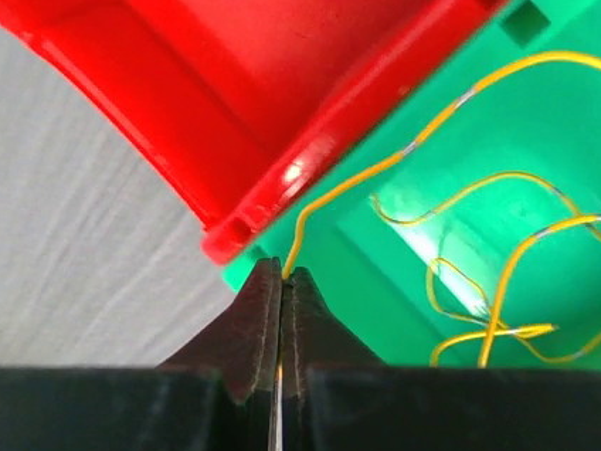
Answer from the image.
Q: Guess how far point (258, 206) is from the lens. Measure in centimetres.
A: 15 centimetres
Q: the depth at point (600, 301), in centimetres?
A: 20 centimetres
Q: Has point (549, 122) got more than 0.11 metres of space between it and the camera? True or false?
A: true
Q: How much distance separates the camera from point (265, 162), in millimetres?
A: 230 millimetres
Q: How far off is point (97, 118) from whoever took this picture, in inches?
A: 11 inches
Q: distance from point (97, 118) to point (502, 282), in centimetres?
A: 20 centimetres
